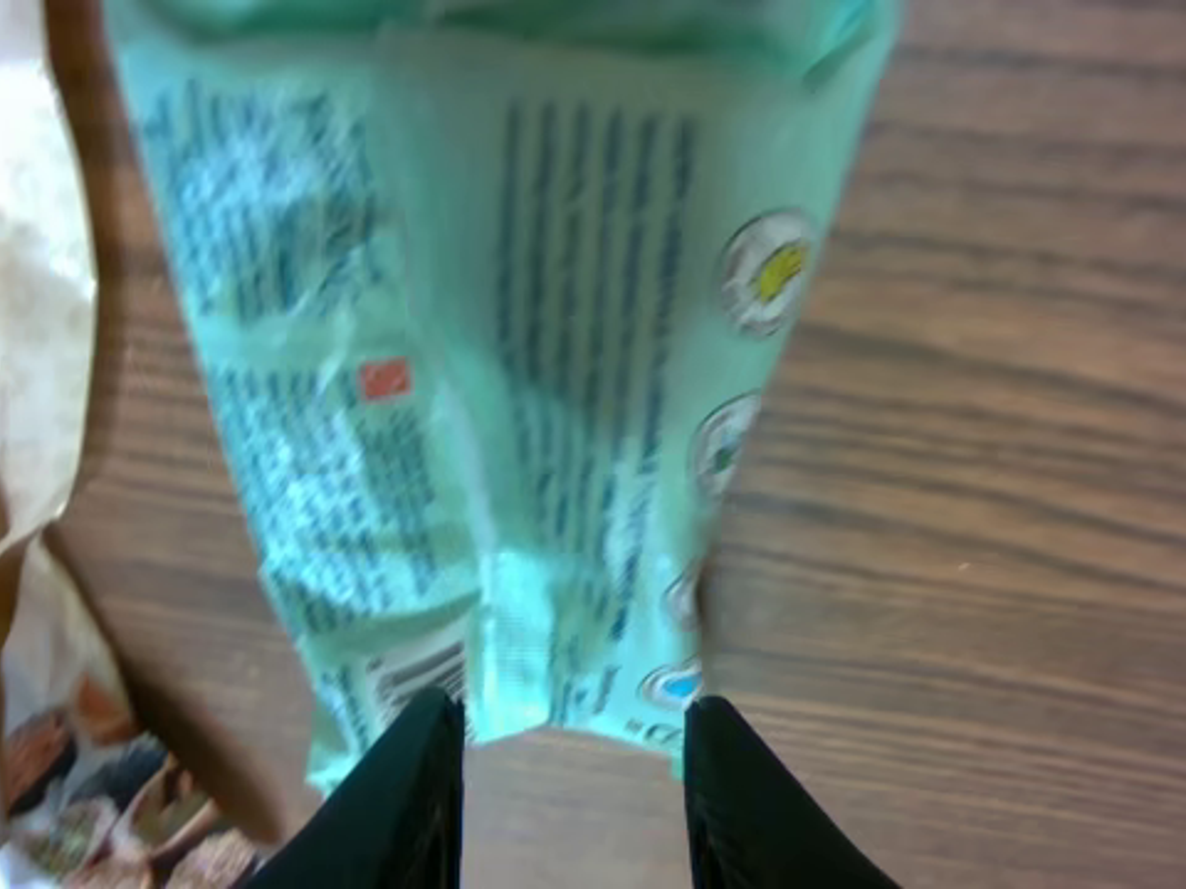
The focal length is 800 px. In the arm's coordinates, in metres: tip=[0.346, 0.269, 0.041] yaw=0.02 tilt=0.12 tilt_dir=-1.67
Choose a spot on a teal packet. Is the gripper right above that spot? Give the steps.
Teal packet: at (495, 196)
Going straight down, the gripper lands at: (600, 508)
Offset right in the image ≈ -0.010 m
Offset up in the image ≈ 0.058 m
Image right, in the arm's axes = (cos(yaw), sin(yaw)) = (cos(0.02), sin(0.02)) = (1.000, 0.020)
Image up, in the arm's axes = (-sin(yaw), cos(yaw)) = (-0.020, 1.000)
Move = offset right × image right + offset up × image up = -0.010 × (1.000, 0.020) + 0.058 × (-0.020, 1.000) = (-0.011, 0.058) m
New position = tip + move = (0.346, 0.269) + (-0.011, 0.058) = (0.335, 0.327) m
Length of the move = √((-0.011)² + 0.058²) = 0.059 m
Lined up (within 0.02 m)? 0.059 ≥ 0.02, so no
